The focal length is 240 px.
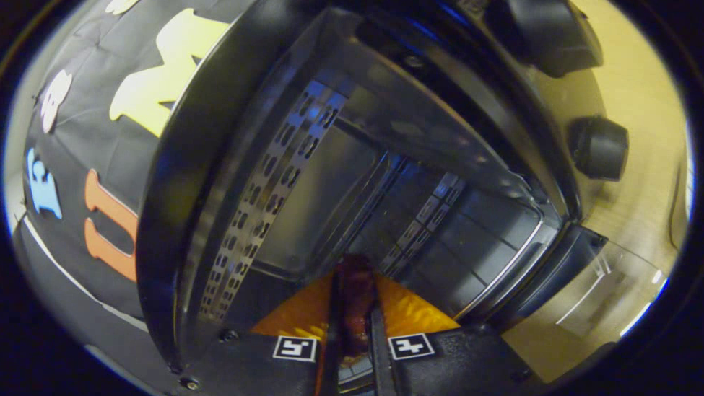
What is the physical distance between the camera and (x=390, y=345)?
0.06 metres

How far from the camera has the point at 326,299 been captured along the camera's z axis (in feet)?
0.33

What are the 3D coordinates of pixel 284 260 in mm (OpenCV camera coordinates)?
(-124, 132, 399)

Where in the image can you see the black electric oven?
(286, 157)

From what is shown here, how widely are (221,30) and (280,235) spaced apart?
0.51 m

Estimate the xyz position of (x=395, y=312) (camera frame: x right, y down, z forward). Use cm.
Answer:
(1.9, 5.6, 8.6)

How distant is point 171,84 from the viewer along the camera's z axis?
31.9cm

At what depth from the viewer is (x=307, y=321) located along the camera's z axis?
80mm

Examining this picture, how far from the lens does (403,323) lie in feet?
0.25

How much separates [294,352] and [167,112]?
537 mm

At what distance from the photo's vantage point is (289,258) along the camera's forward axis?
1.313 ft

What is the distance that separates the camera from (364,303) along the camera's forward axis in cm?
9.6

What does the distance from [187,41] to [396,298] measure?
2.021ft

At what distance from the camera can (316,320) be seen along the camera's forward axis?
82 millimetres

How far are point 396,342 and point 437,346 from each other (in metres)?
0.01
